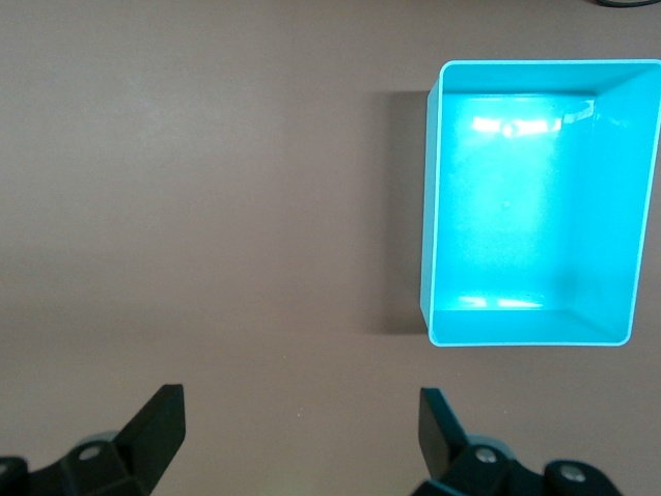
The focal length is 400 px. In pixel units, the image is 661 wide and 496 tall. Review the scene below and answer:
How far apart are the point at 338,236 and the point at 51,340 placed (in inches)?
17.79

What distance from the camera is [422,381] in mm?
592

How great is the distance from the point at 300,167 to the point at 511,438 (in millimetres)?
513

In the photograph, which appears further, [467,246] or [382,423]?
[382,423]

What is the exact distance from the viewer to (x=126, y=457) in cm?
11.2

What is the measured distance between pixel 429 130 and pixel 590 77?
18.7cm

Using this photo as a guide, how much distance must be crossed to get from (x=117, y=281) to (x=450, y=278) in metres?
0.473

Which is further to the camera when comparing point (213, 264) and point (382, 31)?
point (213, 264)

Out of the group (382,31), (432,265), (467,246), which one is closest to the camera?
(432,265)

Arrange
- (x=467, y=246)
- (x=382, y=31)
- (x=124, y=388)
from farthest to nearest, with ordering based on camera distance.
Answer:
(x=124, y=388)
(x=467, y=246)
(x=382, y=31)

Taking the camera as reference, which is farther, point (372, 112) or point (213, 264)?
point (213, 264)

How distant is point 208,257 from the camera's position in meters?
0.563

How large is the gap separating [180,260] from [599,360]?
625 millimetres

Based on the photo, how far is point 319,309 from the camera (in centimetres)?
57.4

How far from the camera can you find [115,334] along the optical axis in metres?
0.586

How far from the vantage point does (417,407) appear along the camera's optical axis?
59.9cm

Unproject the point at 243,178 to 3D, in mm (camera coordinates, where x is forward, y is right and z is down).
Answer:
(544, -118, -93)

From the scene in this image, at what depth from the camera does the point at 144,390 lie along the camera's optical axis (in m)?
0.601

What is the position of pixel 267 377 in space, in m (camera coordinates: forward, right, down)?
(0.594, -0.094, 0.192)

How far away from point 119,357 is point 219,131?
36.3 cm

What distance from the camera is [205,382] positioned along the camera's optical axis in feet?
1.958

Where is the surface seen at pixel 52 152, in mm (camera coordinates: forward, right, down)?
(541, -377, -130)

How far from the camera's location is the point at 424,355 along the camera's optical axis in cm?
58.4
